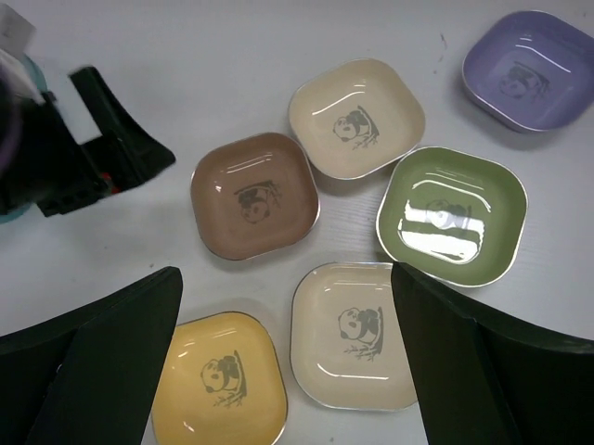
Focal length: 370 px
1. Where along the depth axis is the spot at pixel [327, 195], counting from the camera? (Unit: m)
0.446 meters
2. Am I right that the spot at pixel [61, 104] is closer to the camera than the spot at pixel [417, 373], or not? Yes or no?
no
3. Between the spot at pixel [184, 240] and the spot at pixel [166, 221], what's the distance? (Unit: m)
0.037 meters
4. what depth is the spot at pixel [184, 240] at
(Unit: m)
0.455 meters
5. What distance is the spot at pixel [239, 175] from the camera at? (Unit: m)
0.463 meters
